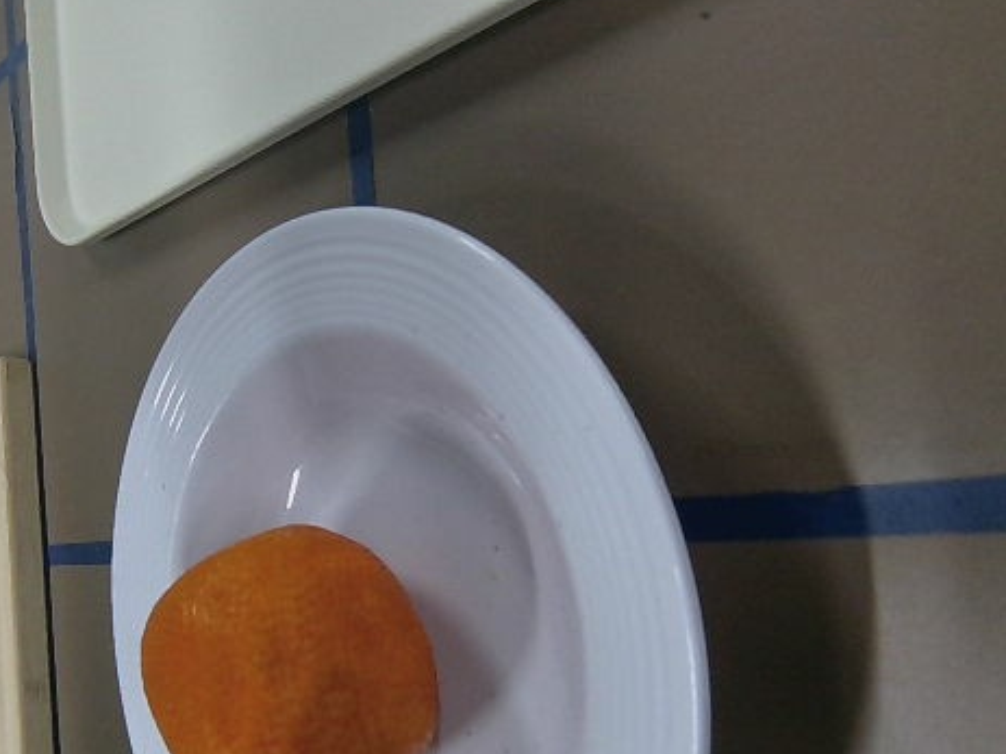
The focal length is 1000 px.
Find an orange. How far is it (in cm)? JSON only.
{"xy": [292, 685], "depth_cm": 22.9}
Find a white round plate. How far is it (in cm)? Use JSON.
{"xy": [368, 381], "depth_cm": 26.5}
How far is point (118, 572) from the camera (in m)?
0.338
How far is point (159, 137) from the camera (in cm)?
37.1
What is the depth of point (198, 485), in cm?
31.8
